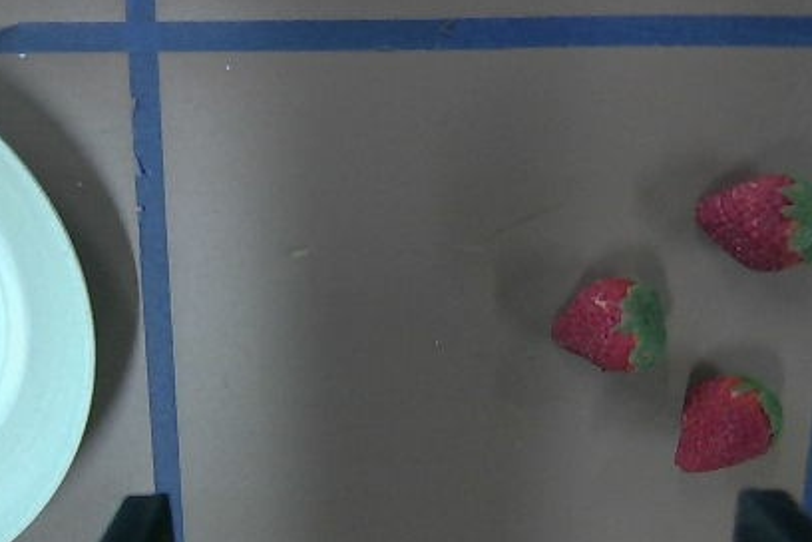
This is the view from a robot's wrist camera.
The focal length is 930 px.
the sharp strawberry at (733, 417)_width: 31mm
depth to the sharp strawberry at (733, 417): 304mm
